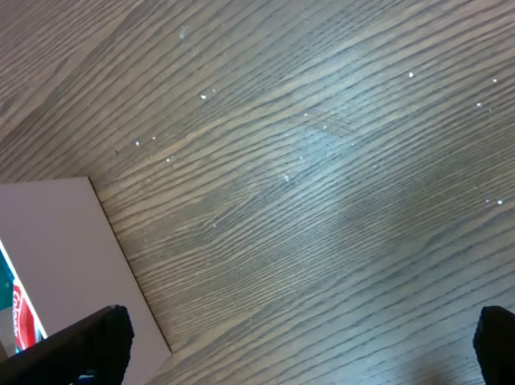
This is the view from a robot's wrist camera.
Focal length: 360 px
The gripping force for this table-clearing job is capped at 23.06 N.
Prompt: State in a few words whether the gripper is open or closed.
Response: Open, fingers wide apart

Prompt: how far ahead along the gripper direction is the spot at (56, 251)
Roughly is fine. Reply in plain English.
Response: I'd say 0.16 meters.

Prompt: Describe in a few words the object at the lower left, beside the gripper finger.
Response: Pale, flat-sided object with a colourful print

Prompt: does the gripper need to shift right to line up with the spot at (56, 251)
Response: No.

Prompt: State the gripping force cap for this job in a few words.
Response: 23.06 N

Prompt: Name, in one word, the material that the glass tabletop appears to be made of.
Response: Wood

